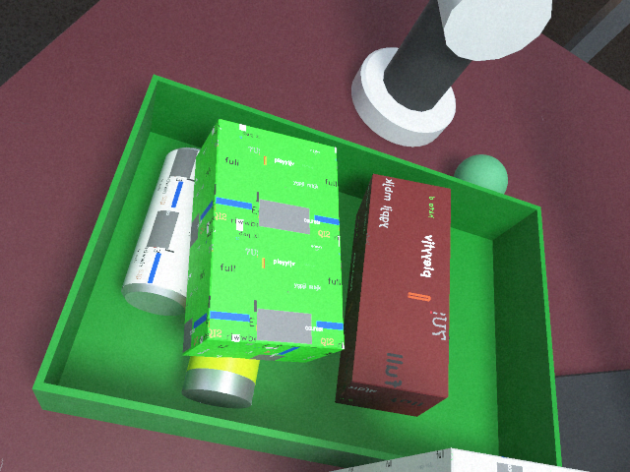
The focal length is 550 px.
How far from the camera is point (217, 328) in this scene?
1.106ft

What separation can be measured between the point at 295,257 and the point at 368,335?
3.47 inches

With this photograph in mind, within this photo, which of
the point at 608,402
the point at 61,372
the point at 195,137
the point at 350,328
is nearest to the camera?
the point at 61,372

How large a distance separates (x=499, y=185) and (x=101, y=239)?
0.390m

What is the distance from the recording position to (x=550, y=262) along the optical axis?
619 millimetres

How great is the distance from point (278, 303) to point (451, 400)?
0.226m

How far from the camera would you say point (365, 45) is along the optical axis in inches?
26.42

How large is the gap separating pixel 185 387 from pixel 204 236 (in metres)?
0.110

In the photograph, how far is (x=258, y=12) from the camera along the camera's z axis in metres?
0.634

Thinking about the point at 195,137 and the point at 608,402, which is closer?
the point at 195,137

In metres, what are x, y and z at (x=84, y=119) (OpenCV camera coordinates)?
(-0.209, -0.105, 0.499)

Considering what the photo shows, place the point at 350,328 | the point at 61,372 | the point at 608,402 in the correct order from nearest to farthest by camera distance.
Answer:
the point at 61,372 → the point at 350,328 → the point at 608,402

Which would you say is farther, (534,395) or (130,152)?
(534,395)

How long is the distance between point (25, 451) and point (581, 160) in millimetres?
685

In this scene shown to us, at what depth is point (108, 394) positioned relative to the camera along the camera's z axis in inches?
15.96

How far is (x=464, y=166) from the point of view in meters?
0.582

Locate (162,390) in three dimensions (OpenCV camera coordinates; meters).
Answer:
(-0.115, 0.118, 0.419)

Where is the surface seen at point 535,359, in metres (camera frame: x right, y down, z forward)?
(0.192, 0.107, 0.480)

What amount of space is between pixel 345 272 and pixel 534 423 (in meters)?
0.205

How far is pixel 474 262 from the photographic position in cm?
57.8

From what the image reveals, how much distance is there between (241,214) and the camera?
1.221 feet

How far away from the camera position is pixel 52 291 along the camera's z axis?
426 millimetres

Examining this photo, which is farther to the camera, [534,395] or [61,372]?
[534,395]
